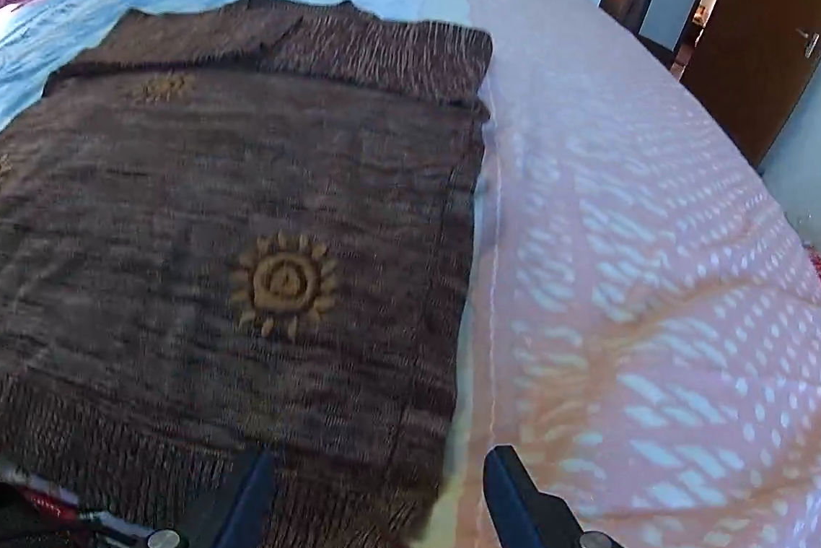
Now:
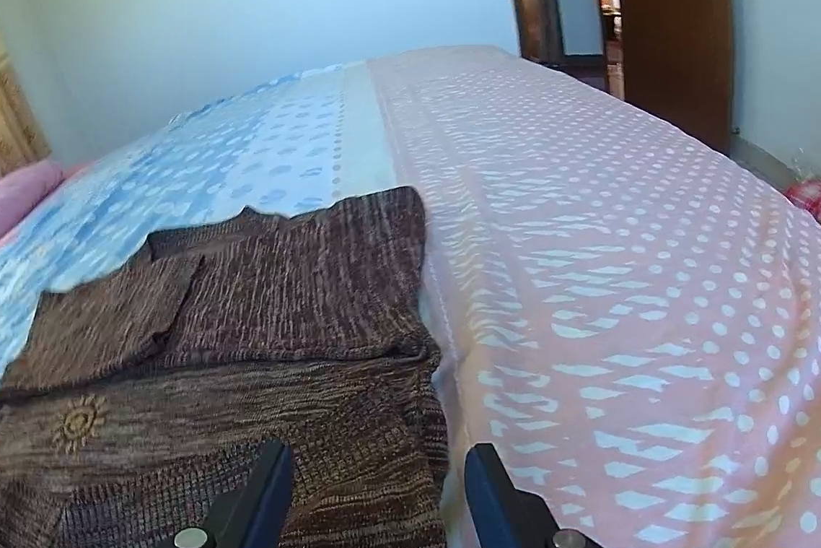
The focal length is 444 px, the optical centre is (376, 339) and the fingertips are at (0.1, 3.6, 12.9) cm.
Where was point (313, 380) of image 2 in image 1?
[390, 101]
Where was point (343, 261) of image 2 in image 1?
[427, 51]
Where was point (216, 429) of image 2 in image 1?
[305, 106]
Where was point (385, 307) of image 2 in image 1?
[454, 84]
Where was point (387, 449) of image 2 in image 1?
[441, 147]
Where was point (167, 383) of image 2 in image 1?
[260, 77]
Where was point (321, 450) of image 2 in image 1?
[391, 133]
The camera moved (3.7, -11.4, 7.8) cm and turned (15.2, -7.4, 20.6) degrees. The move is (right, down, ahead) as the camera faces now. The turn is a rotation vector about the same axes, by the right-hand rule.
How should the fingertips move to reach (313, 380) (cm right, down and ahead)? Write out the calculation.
In image 1: (390, 101)
Lens distortion: too large to triangulate
Estimated depth ≈ 24.3 cm
Right of the camera = (x - centre x) × depth / focal length = (313 - 376) × 24.3 / 444 = -3.4 cm
Down from the camera = (y - centre y) × depth / focal length = (380 - 339) × 24.3 / 444 = 2.2 cm
From the fingertips = (right, down, depth) - fingertips = (-3.4, 2.2, 24.3) - (0.1, 3.6, 12.9) = (-3.5, -1.4, 11.4) cm
If I closed now, would that point be between the fingertips? no
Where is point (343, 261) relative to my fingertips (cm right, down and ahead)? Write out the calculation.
In image 1: (427, 51)
Lens distortion: too large to triangulate
Estimated depth ≈ 30.9 cm
Right of the camera = (x - centre x) × depth / focal length = (343 - 376) × 30.9 / 444 = -2.3 cm
Down from the camera = (y - centre y) × depth / focal length = (261 - 339) × 30.9 / 444 = -5.4 cm
From the fingertips = (right, down, depth) - fingertips = (-2.3, -5.4, 30.9) - (0.1, 3.6, 12.9) = (-2.4, -9.0, 18.0) cm
If I closed now, would that point be between the fingertips? no
